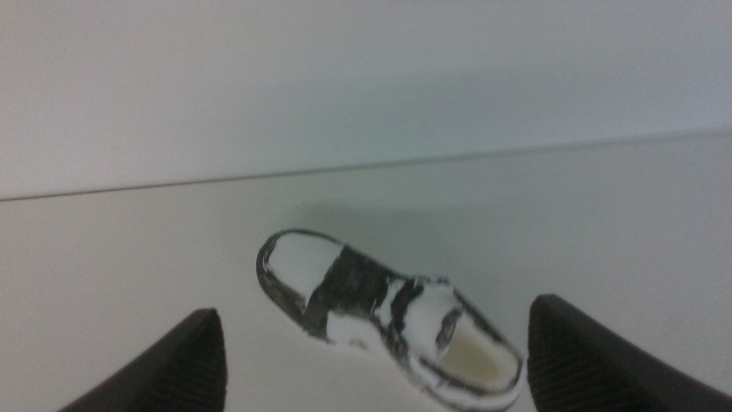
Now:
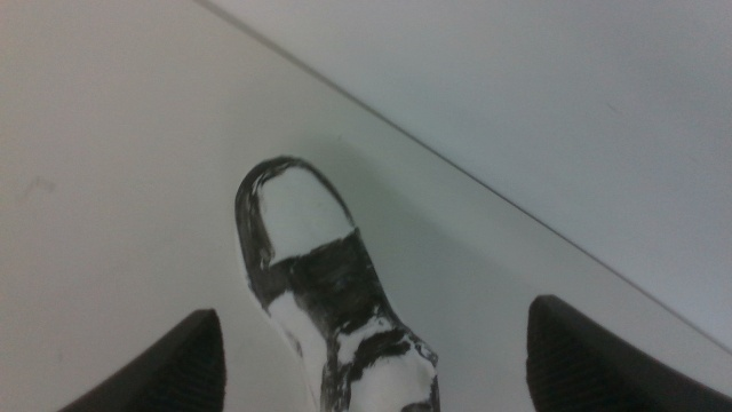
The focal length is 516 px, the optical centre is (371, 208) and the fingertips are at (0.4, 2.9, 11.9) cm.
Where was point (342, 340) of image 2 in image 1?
[378, 312]
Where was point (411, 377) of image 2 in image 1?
[436, 301]
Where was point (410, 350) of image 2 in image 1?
[425, 286]
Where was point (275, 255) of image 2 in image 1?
[305, 298]
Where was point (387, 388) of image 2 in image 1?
[424, 319]
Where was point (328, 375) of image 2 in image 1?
[385, 341]
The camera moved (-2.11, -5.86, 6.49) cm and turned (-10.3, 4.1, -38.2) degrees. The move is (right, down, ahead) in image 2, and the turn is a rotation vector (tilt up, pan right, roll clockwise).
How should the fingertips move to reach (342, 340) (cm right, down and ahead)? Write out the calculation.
In image 1: (378, 312)
Lens distortion: small
Without the rotation = (378, 312) rotated by (10.3, -4.1, 38.2) degrees = (308, 195)
Disparity in y = 195 - 340 = -145 px
Pixels from centre = 195 - 208 = -13 px
Depth = (focal length * move down - pixels from centre * move ahead) / disparity = (516 * (-5.86) - (-13) * 6.49) / (-145) = (-3023.76 - (-84.37)) / (-145) = -2939.39 / (-145) = 20.3 cm
Right of the camera = (x - centre x) * depth / focal length = (342 - 371) * 20.3 / 516 = -1.1 cm
Down from the camera = (y - centre y) * depth / focal length = (340 - 208) * 20.3 / 516 = 5.2 cm
From the fingertips = (right, down, depth) - fingertips = (-1.1, 5.2, 20.3) - (0.4, 2.9, 11.9) = (-1.5, 2.3, 8.4) cm
Between the fingers? no
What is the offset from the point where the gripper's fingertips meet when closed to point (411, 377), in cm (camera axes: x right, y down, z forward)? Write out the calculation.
In image 1: (436, 301)
Lens distortion: small
Without the rotation = (436, 301) rotated by (10.3, -4.1, 38.2) degrees = (360, 222)
Disparity in y = 222 - 377 = -155 px
Pixels from centre = 222 - 208 = 14 px
Depth = (focal length * move down - pixels from centre * move ahead) / disparity = (516 * (-5.86) - 14 * 6.49) / (-155) = (-3023.76 - 90.86) / (-155) = -3114.62 / (-155) = 20.1 cm
Right of the camera = (x - centre x) * depth / focal length = (411 - 371) * 20.1 / 516 = 1.6 cm
Down from the camera = (y - centre y) * depth / focal length = (377 - 208) * 20.1 / 516 = 6.6 cm
From the fingertips = (right, down, depth) - fingertips = (1.6, 6.6, 20.1) - (0.4, 2.9, 11.9) = (1.2, 3.7, 8.2) cm
Between the fingers? no
